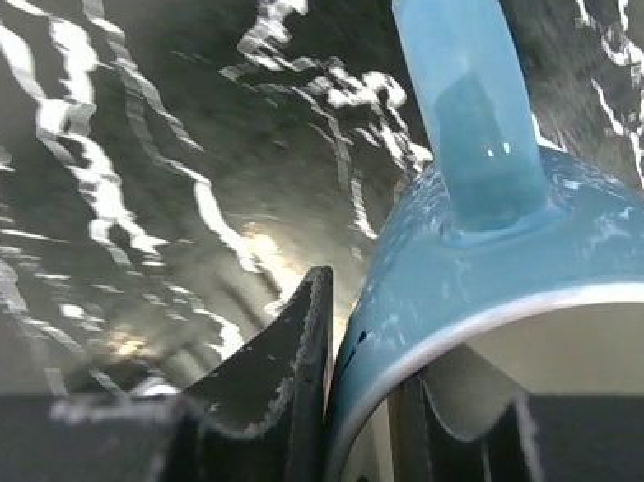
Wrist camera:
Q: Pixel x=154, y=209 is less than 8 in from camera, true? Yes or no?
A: no
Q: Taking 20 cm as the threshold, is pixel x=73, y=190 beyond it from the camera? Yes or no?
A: yes
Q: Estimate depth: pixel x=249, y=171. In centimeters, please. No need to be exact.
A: about 29 cm
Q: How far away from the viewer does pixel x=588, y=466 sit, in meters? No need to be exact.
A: about 0.03 m
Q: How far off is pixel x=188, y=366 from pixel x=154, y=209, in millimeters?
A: about 83 mm
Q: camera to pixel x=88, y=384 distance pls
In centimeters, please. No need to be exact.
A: about 35 cm
